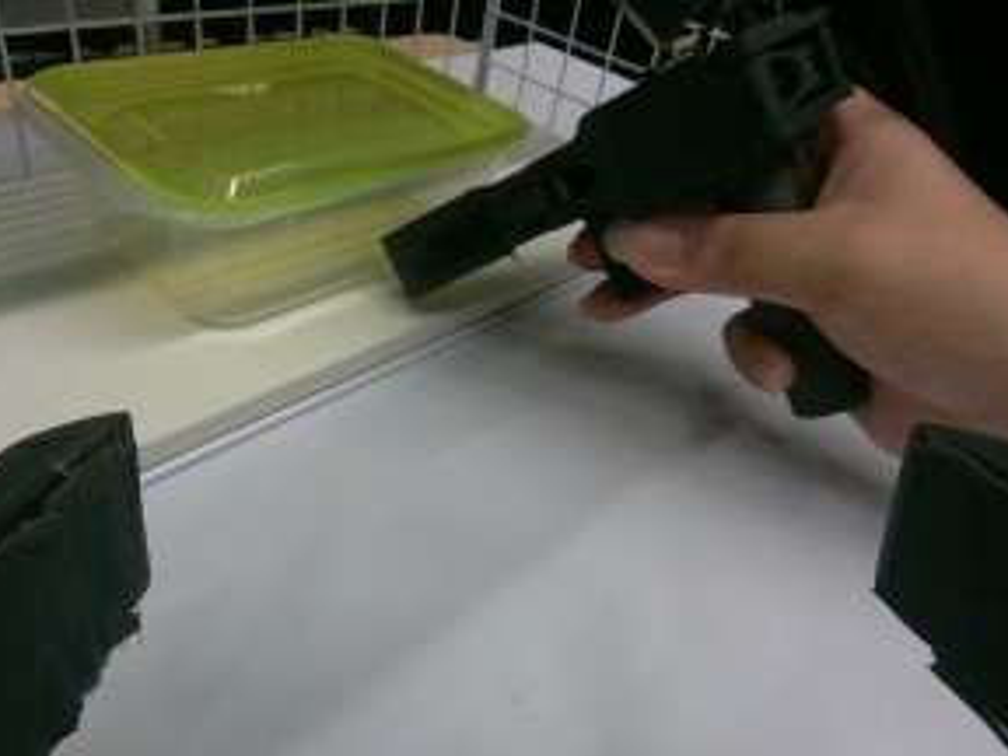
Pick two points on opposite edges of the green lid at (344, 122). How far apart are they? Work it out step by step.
Real size ≈ 15.3 cm
Opposite edges: (67, 153), (505, 105)
Size in the image = √((505 - 67)² + (153 - 105)²) = 441 px
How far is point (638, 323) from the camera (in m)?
0.309
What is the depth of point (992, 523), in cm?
7.6
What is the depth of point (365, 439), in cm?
23.5
